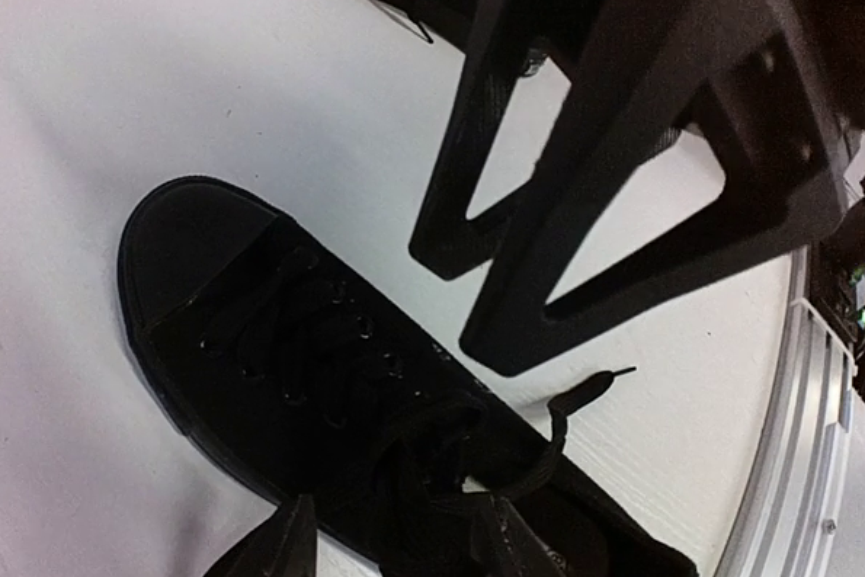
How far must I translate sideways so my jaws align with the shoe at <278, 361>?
left by 4.1 centimetres

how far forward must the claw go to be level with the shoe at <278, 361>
6.6 centimetres

